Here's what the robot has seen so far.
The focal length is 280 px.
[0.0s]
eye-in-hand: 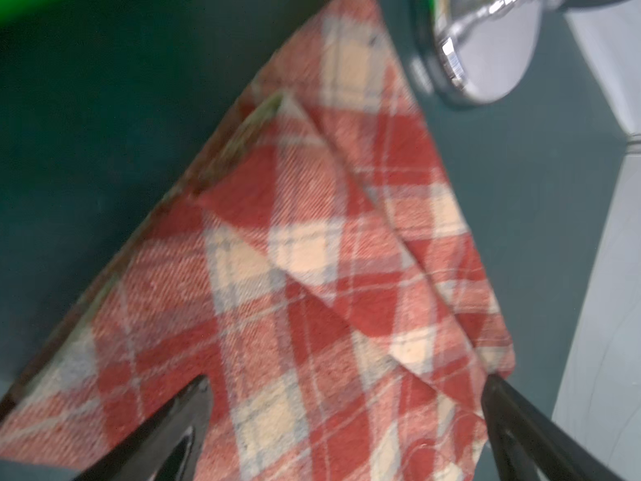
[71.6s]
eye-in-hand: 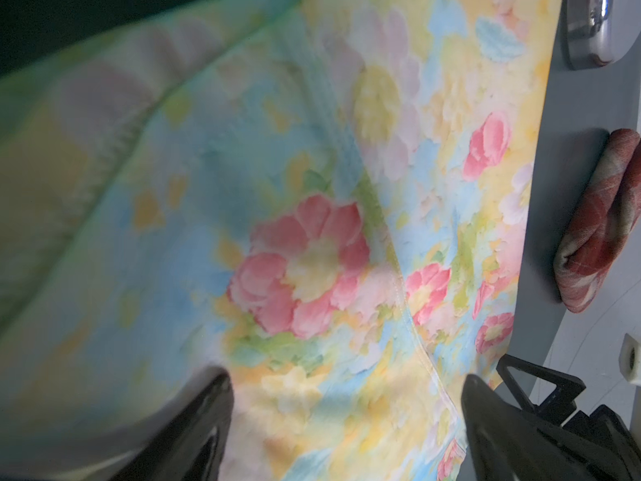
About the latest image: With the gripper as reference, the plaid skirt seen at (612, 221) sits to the right.
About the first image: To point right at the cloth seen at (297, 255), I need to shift 3 cm left and 1 cm up.
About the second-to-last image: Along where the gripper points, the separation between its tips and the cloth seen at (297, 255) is 8 cm.
